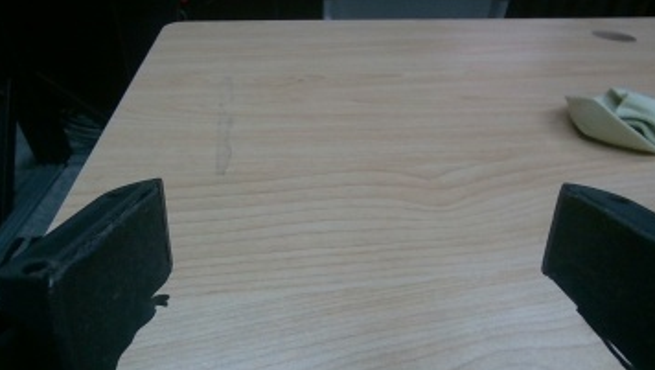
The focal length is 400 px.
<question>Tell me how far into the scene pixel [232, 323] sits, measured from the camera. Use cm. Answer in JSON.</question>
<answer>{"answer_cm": 15.4}</answer>
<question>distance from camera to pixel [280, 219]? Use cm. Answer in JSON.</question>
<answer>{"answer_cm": 20.4}</answer>
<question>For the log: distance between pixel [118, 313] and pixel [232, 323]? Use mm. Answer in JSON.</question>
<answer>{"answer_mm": 90}</answer>
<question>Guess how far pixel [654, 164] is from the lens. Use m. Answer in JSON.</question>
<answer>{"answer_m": 0.260}</answer>
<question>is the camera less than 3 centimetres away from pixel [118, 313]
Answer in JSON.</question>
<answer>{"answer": false}</answer>
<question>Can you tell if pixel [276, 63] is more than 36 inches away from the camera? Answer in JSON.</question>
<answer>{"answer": false}</answer>
